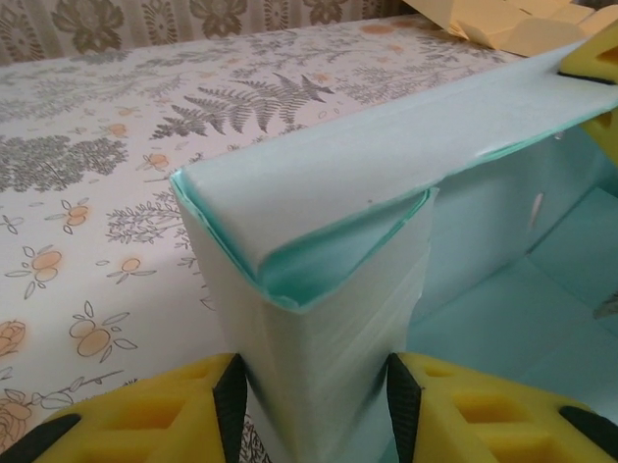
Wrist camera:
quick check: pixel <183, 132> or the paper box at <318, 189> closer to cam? paper box at <318, 189>
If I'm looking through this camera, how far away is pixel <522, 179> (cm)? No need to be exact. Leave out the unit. 15
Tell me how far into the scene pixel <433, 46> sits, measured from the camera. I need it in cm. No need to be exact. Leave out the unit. 42
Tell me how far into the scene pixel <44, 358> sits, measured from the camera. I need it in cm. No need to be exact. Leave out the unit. 15
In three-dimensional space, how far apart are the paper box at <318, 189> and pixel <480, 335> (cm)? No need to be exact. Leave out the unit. 13
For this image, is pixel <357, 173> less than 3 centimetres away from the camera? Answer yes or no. No
